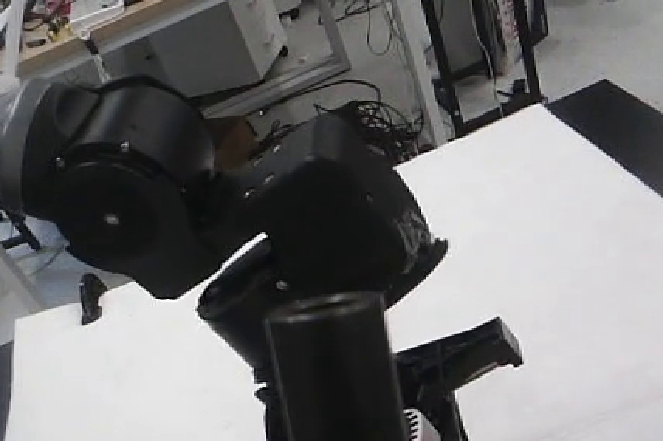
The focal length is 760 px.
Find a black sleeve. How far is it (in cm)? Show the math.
Pixel: (336, 393)
Edge pixels: (287, 425), (400, 403)
Apparent size = sqrt((400 - 287)^2 + (425 - 403)^2) = 115 px
Real size: about 1.7 cm
Distance = focal length * real size / apparent size = 760 * 1.7 / 115 = 11.2 cm
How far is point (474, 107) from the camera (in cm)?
233.3
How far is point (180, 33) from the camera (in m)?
2.983
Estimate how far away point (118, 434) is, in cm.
61.9
